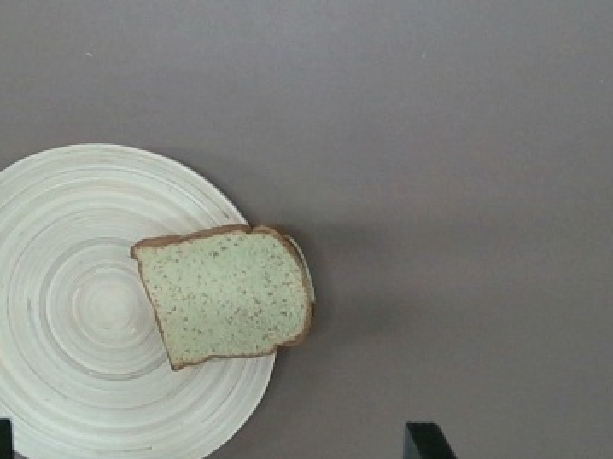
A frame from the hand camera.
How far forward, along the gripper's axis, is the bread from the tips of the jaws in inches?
around 15 inches
